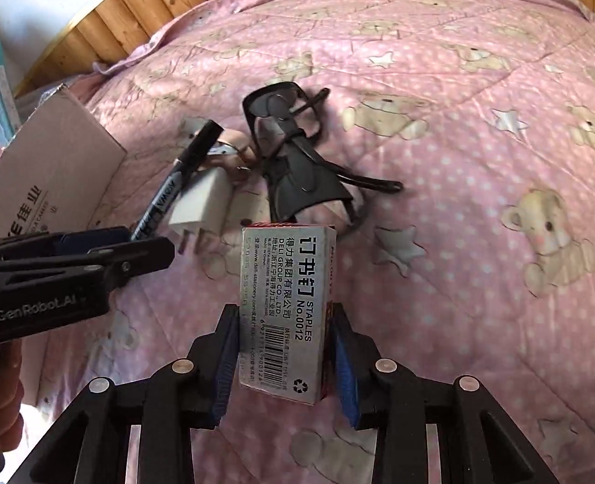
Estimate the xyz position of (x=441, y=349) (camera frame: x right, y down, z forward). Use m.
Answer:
(0.062, 0.046, 0.105)

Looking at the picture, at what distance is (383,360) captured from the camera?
8.1cm

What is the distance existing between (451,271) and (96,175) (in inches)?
12.61

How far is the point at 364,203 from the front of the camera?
5.89 inches

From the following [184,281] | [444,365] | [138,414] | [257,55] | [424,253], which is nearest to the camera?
[138,414]

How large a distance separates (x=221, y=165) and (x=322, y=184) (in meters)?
0.074

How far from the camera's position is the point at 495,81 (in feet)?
0.531

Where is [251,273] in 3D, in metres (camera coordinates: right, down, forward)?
(-0.018, 0.013, 0.112)

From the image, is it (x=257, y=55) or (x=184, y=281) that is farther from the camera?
(x=257, y=55)

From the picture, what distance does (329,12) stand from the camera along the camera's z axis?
0.310m

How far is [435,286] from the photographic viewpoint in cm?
11.8

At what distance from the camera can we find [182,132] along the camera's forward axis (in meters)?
0.250

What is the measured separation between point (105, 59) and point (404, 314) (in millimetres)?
854

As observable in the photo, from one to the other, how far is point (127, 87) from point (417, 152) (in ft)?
1.645

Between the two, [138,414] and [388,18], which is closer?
[138,414]

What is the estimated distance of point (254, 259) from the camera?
0.112 metres

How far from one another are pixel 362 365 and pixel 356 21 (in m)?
0.368

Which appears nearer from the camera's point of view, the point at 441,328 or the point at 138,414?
the point at 138,414

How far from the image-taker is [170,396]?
0.062 metres

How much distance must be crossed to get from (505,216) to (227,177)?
16.7 centimetres

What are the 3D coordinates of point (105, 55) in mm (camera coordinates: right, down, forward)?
(-497, -493, 501)

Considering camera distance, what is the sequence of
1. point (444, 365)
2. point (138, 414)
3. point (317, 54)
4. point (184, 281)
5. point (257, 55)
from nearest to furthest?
1. point (138, 414)
2. point (444, 365)
3. point (184, 281)
4. point (317, 54)
5. point (257, 55)

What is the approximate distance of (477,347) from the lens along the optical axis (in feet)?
0.326
